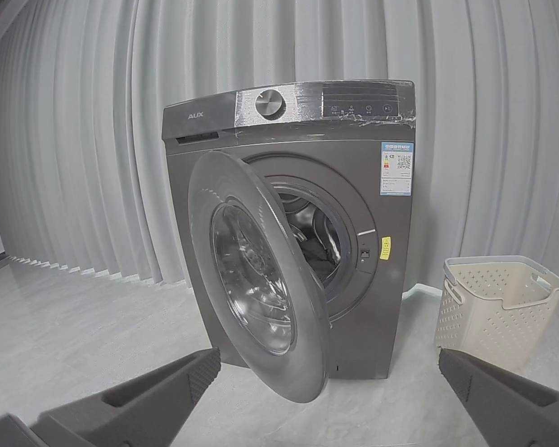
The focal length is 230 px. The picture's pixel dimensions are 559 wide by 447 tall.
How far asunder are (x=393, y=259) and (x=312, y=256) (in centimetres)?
27.3

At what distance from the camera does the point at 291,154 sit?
0.487m

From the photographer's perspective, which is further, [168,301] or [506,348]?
[168,301]

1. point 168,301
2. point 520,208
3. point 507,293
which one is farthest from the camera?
point 168,301

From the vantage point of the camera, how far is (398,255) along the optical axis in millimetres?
479

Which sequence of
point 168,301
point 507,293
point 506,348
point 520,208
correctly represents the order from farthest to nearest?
point 168,301 > point 520,208 > point 507,293 > point 506,348

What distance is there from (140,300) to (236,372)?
0.825m

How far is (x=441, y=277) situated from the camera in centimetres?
98.7

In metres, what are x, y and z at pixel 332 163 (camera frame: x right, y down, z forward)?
(0.106, -0.125, 0.467)

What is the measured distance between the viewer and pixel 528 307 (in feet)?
1.287

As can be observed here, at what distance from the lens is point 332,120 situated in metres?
0.433

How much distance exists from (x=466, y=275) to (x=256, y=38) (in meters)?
1.306

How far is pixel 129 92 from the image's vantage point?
108.7 cm

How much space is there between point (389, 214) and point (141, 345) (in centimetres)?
109.5

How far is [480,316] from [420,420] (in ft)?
1.124

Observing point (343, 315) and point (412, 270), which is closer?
point (343, 315)

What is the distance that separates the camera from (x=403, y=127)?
40.3 centimetres

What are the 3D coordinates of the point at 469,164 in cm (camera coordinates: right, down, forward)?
(82.3, -27.5, 80.6)

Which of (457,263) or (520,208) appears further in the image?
(520,208)

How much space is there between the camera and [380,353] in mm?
571

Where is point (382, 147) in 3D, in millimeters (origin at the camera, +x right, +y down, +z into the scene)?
(202, -156, 427)

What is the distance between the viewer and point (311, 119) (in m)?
0.444

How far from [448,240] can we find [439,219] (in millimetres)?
115
